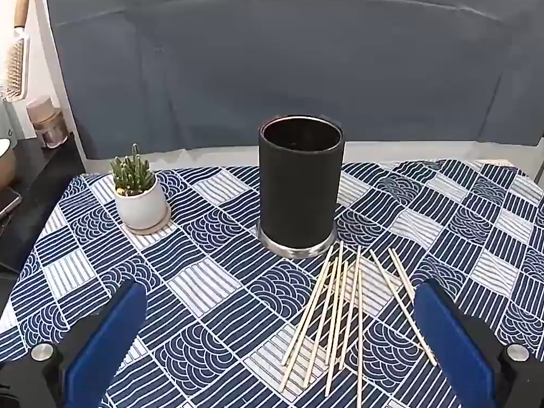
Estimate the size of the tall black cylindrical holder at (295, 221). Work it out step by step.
Real size ≈ 19.7 cm
Opposite edges: (300, 258), (301, 115)
Size in the image = √((301 - 300)² + (258 - 115)²) = 143 px
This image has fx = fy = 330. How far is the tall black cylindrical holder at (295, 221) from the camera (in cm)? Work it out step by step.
Depth = focal length × real size / size in the image = 330 × 19.7 / 143 = 45.5 cm
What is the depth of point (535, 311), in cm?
35.3
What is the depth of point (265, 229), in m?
0.466
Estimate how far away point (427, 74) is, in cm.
60.8
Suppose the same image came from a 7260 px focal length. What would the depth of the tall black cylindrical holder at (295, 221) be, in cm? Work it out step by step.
Depth = focal length × real size / size in the image = 7260 × 19.7 / 143 = 1000.2 cm
